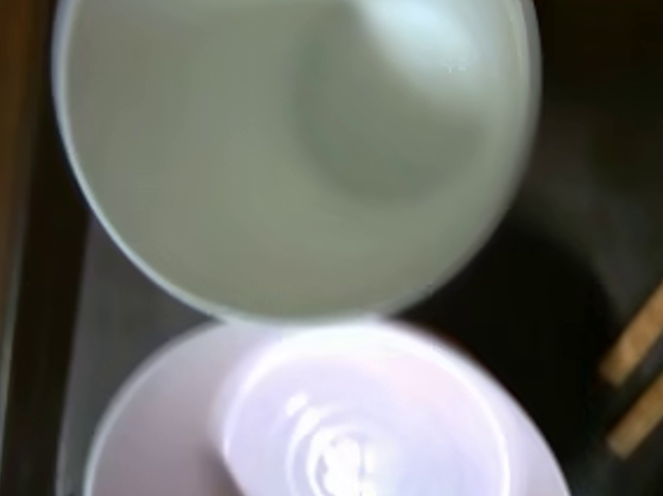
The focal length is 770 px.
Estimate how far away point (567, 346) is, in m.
0.206
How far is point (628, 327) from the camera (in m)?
0.201
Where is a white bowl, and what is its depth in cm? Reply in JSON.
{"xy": [295, 48], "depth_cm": 18.8}
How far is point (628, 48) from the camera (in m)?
0.186
